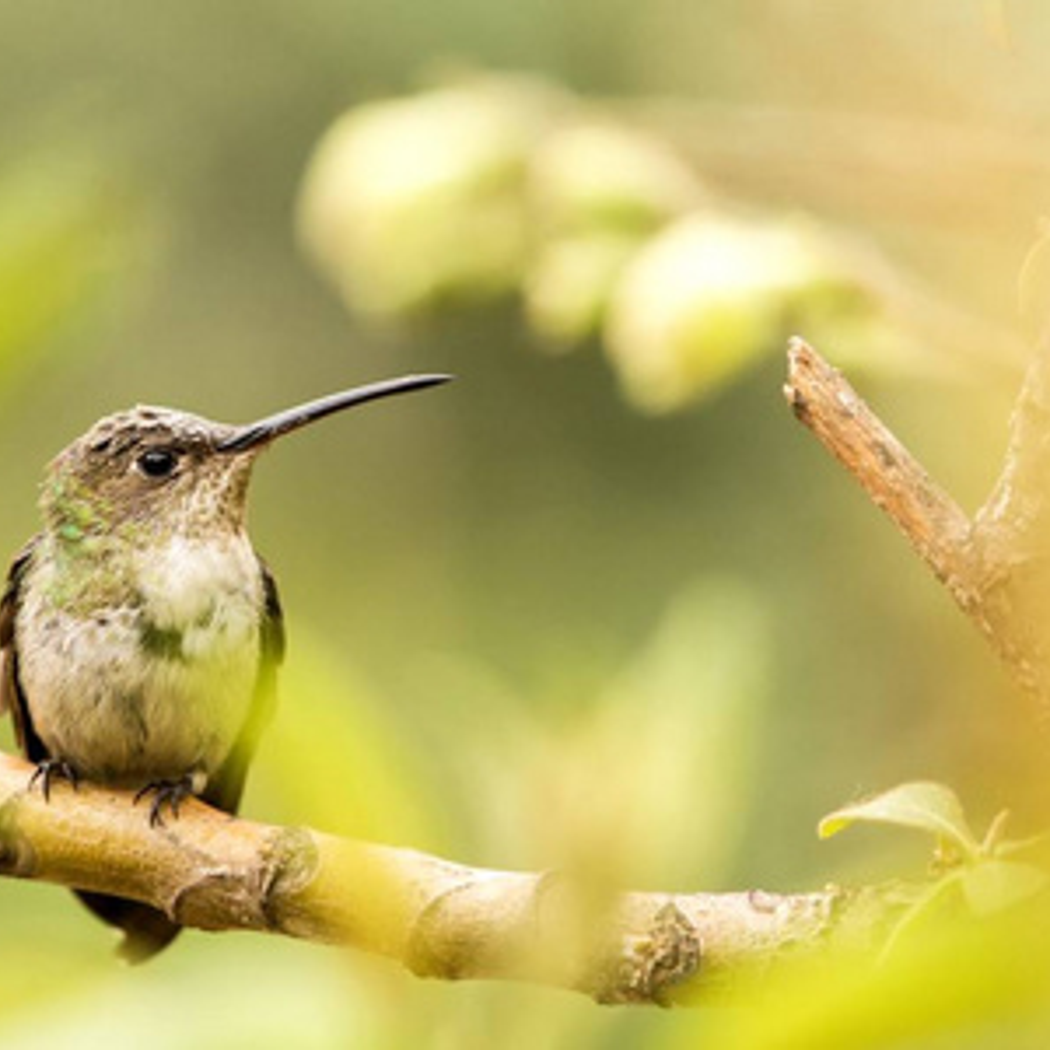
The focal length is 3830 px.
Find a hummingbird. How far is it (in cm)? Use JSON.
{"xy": [148, 621], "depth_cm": 35.5}
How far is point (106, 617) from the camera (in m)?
0.355
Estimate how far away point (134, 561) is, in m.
0.361
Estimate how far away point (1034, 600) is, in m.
0.205
